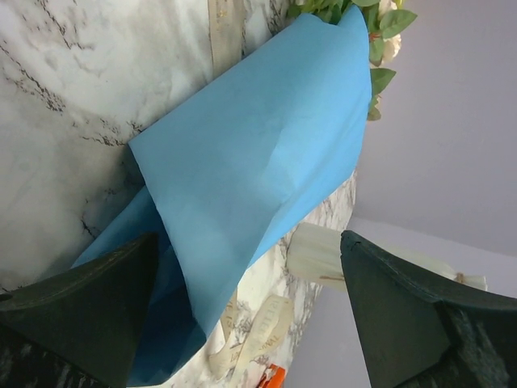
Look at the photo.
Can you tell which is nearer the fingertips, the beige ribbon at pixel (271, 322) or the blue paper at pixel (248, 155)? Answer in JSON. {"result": "blue paper"}
